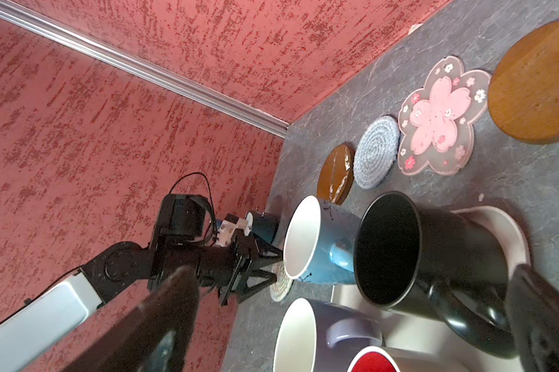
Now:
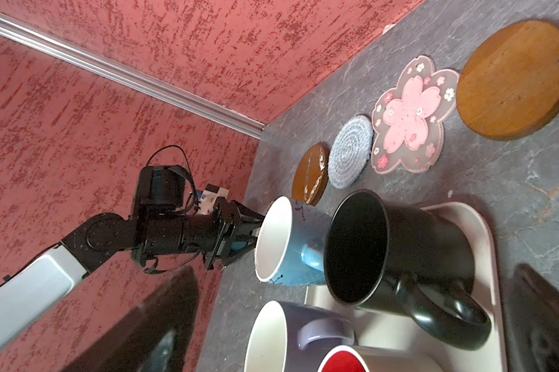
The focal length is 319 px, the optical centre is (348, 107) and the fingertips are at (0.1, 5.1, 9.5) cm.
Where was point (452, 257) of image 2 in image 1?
[485, 263]
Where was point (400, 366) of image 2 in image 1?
[431, 370]
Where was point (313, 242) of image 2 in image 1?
[341, 242]
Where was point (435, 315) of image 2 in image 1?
[469, 320]
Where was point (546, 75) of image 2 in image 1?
out of view
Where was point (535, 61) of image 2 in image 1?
out of view
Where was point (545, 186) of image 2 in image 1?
out of view
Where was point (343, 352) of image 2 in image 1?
[374, 353]
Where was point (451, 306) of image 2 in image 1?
[484, 312]
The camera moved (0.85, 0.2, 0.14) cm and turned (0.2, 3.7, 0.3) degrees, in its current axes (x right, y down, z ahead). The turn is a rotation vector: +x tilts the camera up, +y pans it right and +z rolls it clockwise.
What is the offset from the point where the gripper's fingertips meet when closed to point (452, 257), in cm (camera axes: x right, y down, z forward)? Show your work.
In image 1: (485, 263)
Lens distortion: small
Corrected for the turn = (485, 263) rotated by (-0.2, -3.7, -0.3) degrees = (462, 260)
Parallax in x = 462 − 452 = 10 px
Pixels from centre = 462 − 348 = 114 px
Depth = (focal length × move right − pixels from centre × move ahead) / parallax = (319 × 0.85 − 114 × 0.14) / 10 = (271.15 − 15.96) / 10 = 255.19 / 10 = 25.5 cm
Right of the camera ≈ 8.4 cm
Down from the camera ≈ 11.3 cm
From the fingertips = (right, down, depth) − fingertips = (8.4, 11.3, 25.5) − (0.1, 5.1, 9.5) = (8.3, 6.2, 16.0) cm
Between the fingers? no
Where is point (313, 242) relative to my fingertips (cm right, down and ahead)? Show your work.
In image 1: (341, 242)
Lens distortion: small
Corrected for the turn = (341, 242) rotated by (-0.2, -3.7, -0.3) degrees = (321, 244)
Parallax in x = 321 − 313 = 8 px, too small to triangulate
Depth by eye ≈ 32.5 cm
Right of the camera ≈ -3.6 cm
Down from the camera ≈ 12.9 cm
From the fingertips = (right, down, depth) − fingertips = (-3.6, 12.9, 32.5) − (0.1, 5.1, 9.5) = (-3.7, 7.8, 23.0) cm
Between the fingers? no
